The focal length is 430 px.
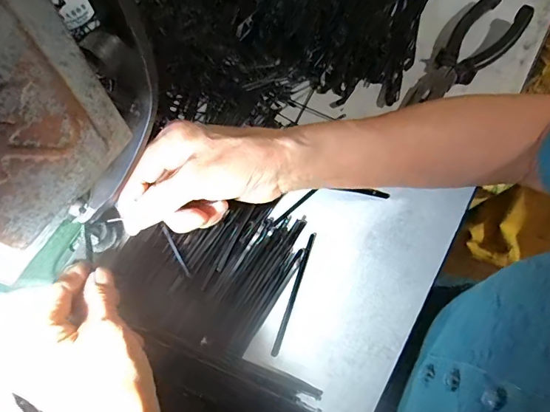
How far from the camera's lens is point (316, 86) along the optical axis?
1.313 feet

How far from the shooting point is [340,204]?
14.24 inches

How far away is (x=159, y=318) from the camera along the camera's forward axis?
1.026 feet

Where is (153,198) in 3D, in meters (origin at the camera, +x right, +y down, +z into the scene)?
(-0.077, -0.004, 0.270)

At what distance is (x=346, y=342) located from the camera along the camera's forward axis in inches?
12.80

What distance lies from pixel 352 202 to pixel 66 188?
0.236 meters

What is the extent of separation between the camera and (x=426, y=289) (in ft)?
1.098

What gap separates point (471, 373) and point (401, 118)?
0.168 metres

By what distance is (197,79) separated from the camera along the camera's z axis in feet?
1.289

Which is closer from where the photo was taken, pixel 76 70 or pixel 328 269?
pixel 76 70

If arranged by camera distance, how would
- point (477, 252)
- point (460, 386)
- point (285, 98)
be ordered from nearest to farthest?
point (460, 386) → point (285, 98) → point (477, 252)

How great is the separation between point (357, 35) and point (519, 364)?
0.304 meters

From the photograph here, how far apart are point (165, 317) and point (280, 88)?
0.225m

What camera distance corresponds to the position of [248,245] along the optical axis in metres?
0.345

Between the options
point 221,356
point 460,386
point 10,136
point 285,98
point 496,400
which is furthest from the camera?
point 285,98

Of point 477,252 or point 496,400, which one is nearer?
point 496,400

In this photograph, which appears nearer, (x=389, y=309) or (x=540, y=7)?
(x=389, y=309)

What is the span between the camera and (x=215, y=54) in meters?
0.399

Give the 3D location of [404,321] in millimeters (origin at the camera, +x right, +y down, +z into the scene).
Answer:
(99, 89, 327)

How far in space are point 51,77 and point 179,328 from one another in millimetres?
214

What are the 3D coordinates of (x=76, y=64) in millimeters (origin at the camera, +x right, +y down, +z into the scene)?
(-75, -53, 161)

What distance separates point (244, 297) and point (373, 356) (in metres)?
0.107

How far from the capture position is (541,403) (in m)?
0.209
